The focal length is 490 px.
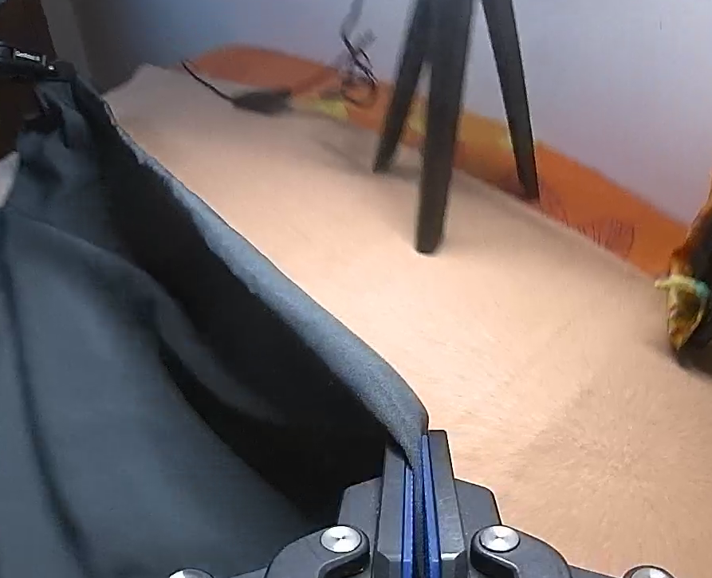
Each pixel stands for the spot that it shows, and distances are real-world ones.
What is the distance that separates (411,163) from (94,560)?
0.299 metres

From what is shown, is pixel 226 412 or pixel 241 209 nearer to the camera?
pixel 226 412

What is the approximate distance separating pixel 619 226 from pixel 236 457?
0.830 feet

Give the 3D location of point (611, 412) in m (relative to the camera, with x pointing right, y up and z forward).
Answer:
(0.115, -0.056, 0.199)

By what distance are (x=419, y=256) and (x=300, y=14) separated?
33.4 cm

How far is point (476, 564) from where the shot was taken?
7.3cm

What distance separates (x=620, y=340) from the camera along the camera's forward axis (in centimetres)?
22.3

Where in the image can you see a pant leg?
[273, 279]

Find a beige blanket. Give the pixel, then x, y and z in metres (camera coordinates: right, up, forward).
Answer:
(560,335), at (0.101, -0.023, 0.230)

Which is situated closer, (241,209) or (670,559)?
(670,559)

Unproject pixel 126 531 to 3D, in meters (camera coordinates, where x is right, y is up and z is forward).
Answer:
(-0.098, -0.098, 0.172)

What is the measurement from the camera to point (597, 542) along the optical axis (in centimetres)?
16.2

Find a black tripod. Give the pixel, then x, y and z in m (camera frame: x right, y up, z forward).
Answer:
[457, 78], at (0.045, 0.098, 0.211)

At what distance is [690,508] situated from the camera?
0.163 meters

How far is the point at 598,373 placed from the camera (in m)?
0.213

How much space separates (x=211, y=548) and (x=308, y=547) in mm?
119

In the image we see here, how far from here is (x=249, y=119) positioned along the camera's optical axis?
40.5 cm

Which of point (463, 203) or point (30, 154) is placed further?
point (30, 154)

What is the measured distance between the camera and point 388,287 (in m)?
0.261

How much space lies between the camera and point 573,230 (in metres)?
0.277
